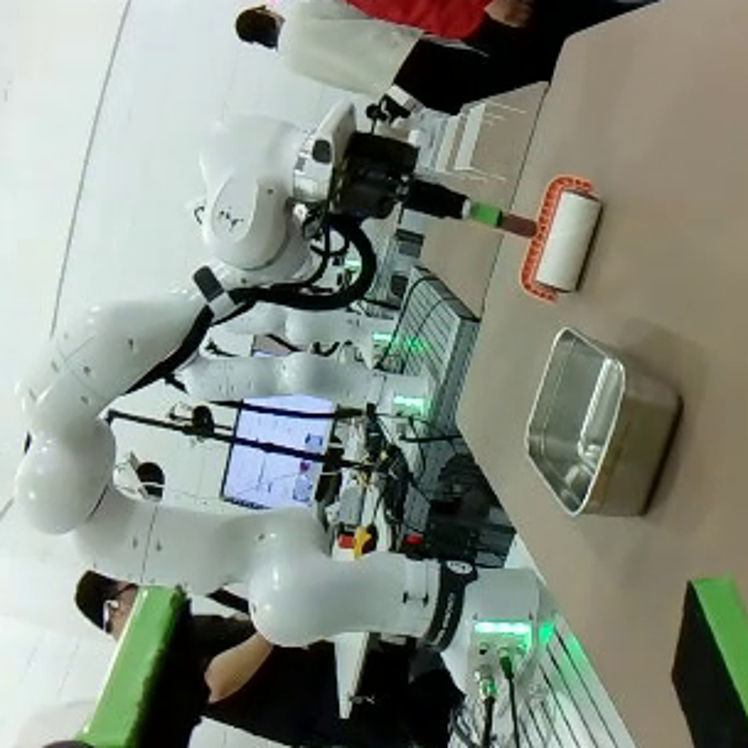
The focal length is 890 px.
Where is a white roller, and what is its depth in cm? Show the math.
Position in the image: (579, 210)
Edge pixels: (554, 286), (582, 194)
Size in the image = √((582 - 554)² + (286 - 194)²) = 96 px
True size ≈ 10.2 cm
Distance from the camera = focal length · true size / size in the image = 890 · 10.2 / 96 = 94.6 cm
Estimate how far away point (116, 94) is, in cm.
407.2
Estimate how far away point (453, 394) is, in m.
2.134
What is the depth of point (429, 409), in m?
2.218
